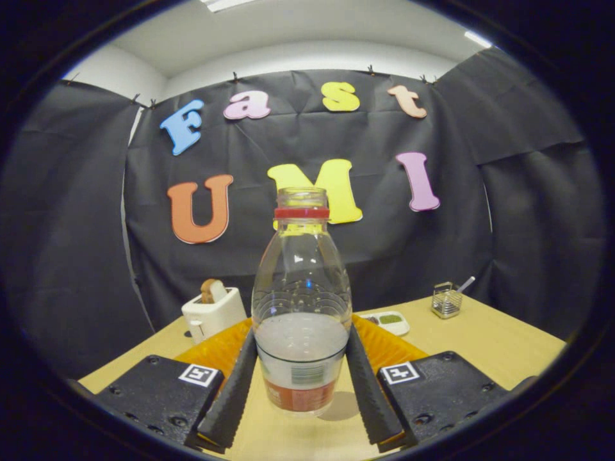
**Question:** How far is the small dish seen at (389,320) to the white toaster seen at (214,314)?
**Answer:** Approx. 51.5 centimeters

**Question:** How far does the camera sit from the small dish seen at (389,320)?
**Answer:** Approx. 56.8 centimeters

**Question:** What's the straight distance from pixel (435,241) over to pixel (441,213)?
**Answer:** Approx. 14.9 centimeters

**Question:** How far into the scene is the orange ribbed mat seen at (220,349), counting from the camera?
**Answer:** Approx. 8.9 centimeters

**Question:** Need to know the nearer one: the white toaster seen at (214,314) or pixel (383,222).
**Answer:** The white toaster seen at (214,314)

